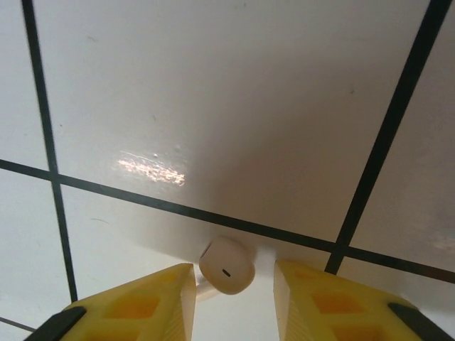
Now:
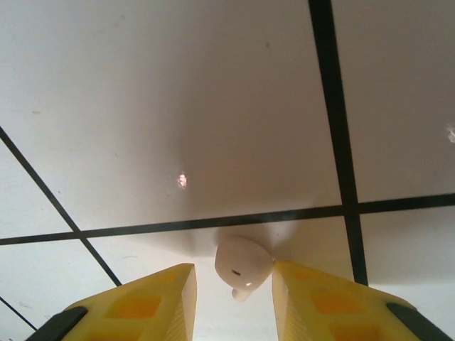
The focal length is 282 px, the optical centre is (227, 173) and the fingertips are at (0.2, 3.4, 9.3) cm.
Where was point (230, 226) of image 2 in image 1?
[223, 226]
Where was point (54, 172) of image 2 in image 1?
[69, 104]
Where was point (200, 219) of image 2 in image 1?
[200, 209]
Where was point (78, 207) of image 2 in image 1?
[73, 148]
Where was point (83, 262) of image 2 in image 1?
[37, 208]
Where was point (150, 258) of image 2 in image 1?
[123, 230]
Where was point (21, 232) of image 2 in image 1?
out of view
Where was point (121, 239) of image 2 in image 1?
[101, 199]
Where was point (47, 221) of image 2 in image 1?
[23, 149]
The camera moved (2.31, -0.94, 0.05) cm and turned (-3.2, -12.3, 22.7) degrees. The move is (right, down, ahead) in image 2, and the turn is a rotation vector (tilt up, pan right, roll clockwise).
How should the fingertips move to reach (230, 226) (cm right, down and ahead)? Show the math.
In image 1: (223, 226)
Lens distortion: small
Without the rotation = (223, 226) rotated by (3.2, 12.3, -22.7) degrees = (301, 197)
Shift in x = 301 - 230 = 71 px
Pixels from centre = 301 - 227 = 74 px
Depth = (focal length · move right - pixels from centre · move ahead) / shift = (282 · 2.31 - 74 · 0.05) / 71 = (651.42 - 3.7) / 71 = 647.72 / 71 = 9.1 cm
Right of the camera = (x - centre x) · depth / focal length = (230 - 227) · 9.1 / 282 = 0.1 cm
Down from the camera = (y - centre y) · depth / focal length = (226 - 173) · 9.1 / 282 = 1.7 cm
From the fingertips = (right, down, depth) - fingertips = (0.1, 1.7, 9.1) - (0.2, 3.4, 9.3) = (-0.1, -1.7, -0.2) cm
Between the fingers? maybe
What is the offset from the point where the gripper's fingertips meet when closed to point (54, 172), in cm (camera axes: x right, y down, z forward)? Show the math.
In image 1: (69, 104)
Lens distortion: small
Without the rotation = (69, 104) rotated by (3.2, 12.3, -22.7) degrees = (123, 145)
Shift in x = 123 - 54 = 69 px
Pixels from centre = 123 - 227 = -104 px
Depth = (focal length · move right - pixels from centre · move ahead) / shift = (282 · 2.31 - (-104) · 0.05) / 69 = (651.42 - (-5.2)) / 69 = 656.62 / 69 = 9.5 cm
Right of the camera = (x - centre x) · depth / focal length = (54 - 227) · 9.5 / 282 = -5.8 cm
Down from the camera = (y - centre y) · depth / focal length = (172 - 173) · 9.5 / 282 = 0.0 cm
From the fingertips = (right, down, depth) - fingertips = (-5.8, 0.0, 9.5) - (0.2, 3.4, 9.3) = (-6.0, -3.4, 0.2) cm
Between the fingers? no
